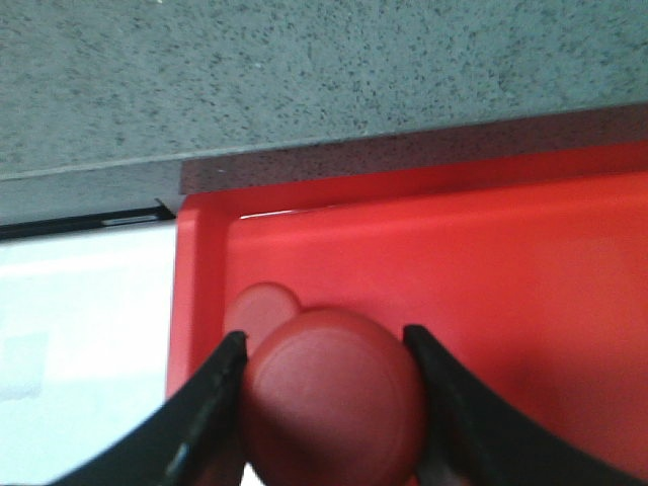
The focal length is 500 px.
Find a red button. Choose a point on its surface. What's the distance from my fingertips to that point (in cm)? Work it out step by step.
Where the fingertips would meet: pixel (333, 368), depth: about 11.7 cm
Red button: pixel (334, 400), depth: about 8.6 cm
Forward = object depth - fingertip depth = 8.6 - 11.7 = -3.1 cm
Right of the fingertips: about -0.1 cm
Down from the fingertips: about -0.3 cm
Distance = sqrt(forward^2 + right^2 + down^2) = sqrt((-3.1)^2 + (-0.1)^2 + (-0.3)^2) = 3.1 cm
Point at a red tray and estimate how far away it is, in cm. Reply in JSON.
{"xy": [506, 263], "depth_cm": 30.7}
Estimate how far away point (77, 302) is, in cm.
33.2
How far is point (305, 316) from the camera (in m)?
0.096
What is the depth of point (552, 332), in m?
0.289
